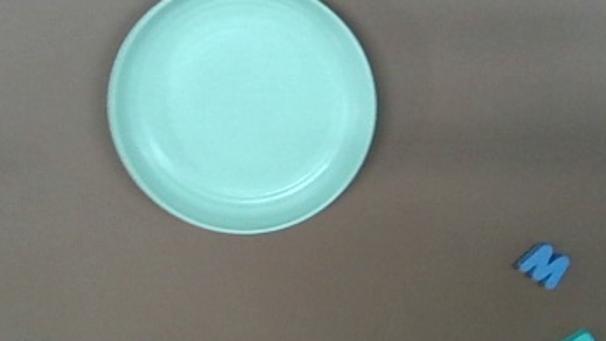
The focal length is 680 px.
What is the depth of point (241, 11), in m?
0.509
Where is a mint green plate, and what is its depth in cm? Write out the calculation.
Location: (241, 91)
Endpoints: (107, 105), (374, 105)
Span in the image = 374 − 107 = 267 px
Real span ≈ 20.0 cm
Distance from the camera = focal length × real span / span in the image = 680 × 20.0 / 267 = 50.9 cm
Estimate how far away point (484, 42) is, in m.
0.528
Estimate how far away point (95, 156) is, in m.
0.542
